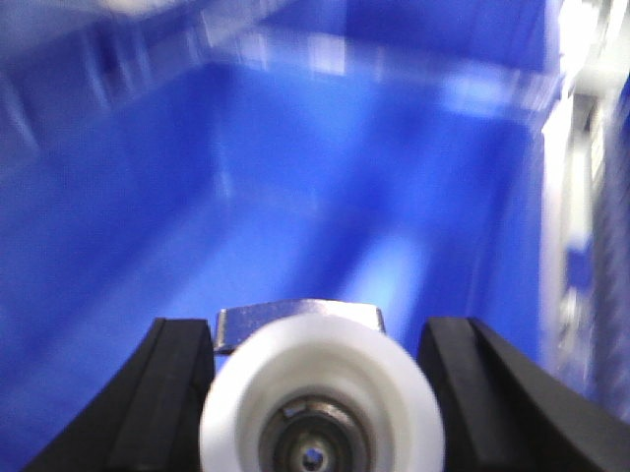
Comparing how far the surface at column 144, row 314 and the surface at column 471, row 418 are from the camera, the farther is the surface at column 144, row 314.
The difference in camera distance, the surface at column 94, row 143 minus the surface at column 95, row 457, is 30.2 cm.
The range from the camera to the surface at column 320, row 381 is 9.8 cm.
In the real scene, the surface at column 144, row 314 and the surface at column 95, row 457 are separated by 35.1 cm, point to point.
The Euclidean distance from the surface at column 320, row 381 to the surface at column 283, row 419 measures 1.0 cm.
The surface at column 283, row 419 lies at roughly 9.8 cm from the camera.
